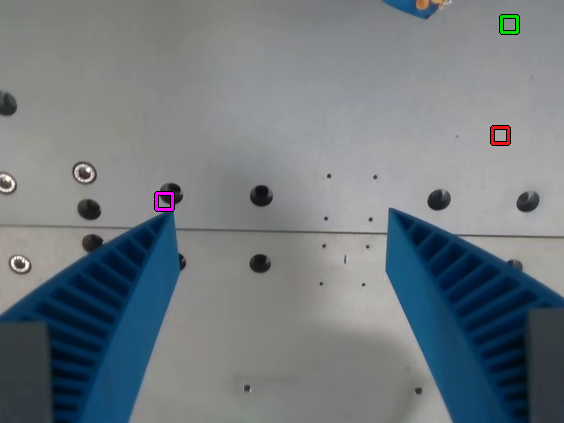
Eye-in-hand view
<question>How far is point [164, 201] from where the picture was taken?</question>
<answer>That's 42.0 cm.</answer>
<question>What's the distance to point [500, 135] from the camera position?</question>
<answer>It's 40.1 cm away.</answer>
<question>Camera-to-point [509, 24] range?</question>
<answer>Around 36.8 cm.</answer>
